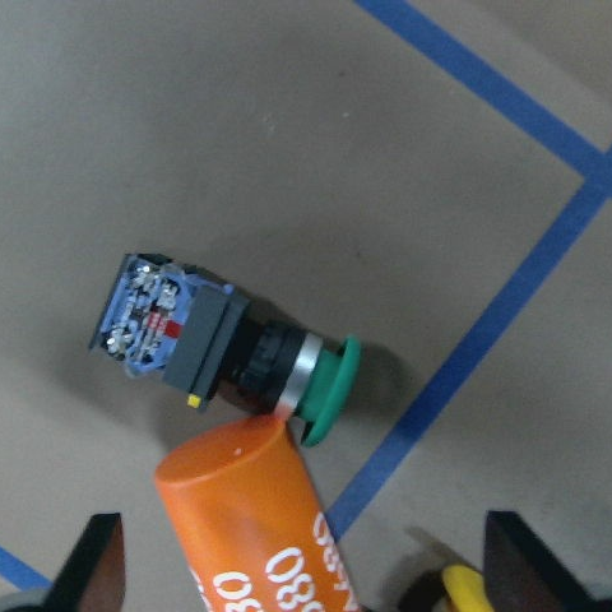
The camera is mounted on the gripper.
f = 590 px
The lateral shift required before the jaws line up with the orange cylinder is 1.9 centimeters left.
In tool coordinates, the vertical delta from the gripper's pointing axis to the orange cylinder is 0.5 centimeters up.
The along-axis distance from the fingertips to the orange cylinder works out to 0.9 centimeters.
